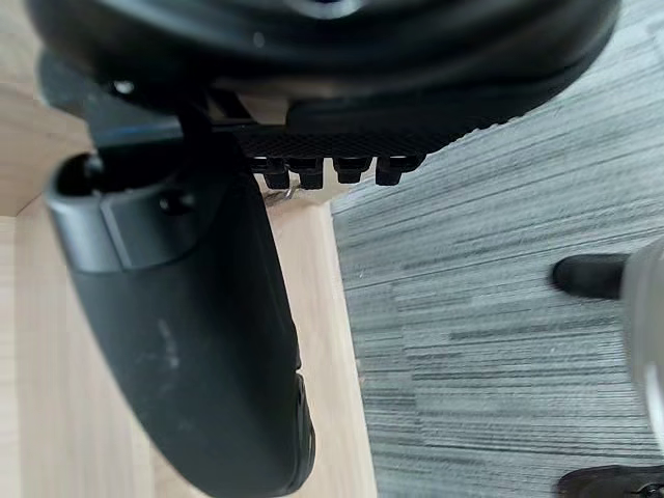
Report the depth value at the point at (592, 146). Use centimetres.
50.4cm

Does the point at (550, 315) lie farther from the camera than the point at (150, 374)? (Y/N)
Y

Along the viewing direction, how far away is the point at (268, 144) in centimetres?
6.9cm

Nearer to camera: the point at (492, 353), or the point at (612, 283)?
The point at (612, 283)

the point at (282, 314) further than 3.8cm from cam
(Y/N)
Y

